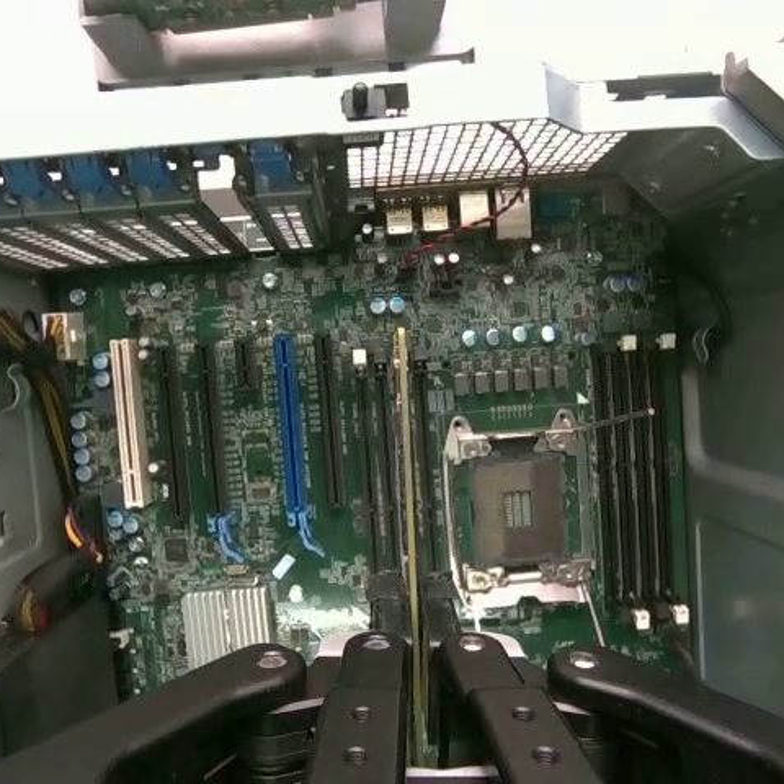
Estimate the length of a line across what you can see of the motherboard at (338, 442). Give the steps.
Real size ≈ 31.8 cm
Endpoints: (73, 459), (678, 421)
Apparent size = √((678 − 73)² + (459 − 421)²) = 606 px
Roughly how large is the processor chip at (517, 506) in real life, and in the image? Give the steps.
Real size ≈ 5.9 cm
Endpoints: (517, 456), (517, 565)
Apparent size = 565 − 456 = 109 px
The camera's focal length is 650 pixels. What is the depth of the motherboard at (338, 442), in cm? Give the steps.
Depth = focal length × real size ÷ apparent size = 650 × 31.8 ÷ 606 = 34.1 cm
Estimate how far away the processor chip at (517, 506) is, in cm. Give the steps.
Depth = focal length × real size ÷ apparent size = 650 × 5.9 ÷ 109 = 35.2 cm
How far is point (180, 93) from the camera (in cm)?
18.3
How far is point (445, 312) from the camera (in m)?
0.339
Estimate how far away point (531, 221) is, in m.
0.337
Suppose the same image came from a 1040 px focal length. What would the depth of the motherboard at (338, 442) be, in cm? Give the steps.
Depth = focal length × real size ÷ apparent size = 1040 × 31.8 ÷ 606 = 54.6 cm
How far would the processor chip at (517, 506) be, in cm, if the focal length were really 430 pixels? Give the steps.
Depth = focal length × real size ÷ apparent size = 430 × 5.9 ÷ 109 = 23.3 cm
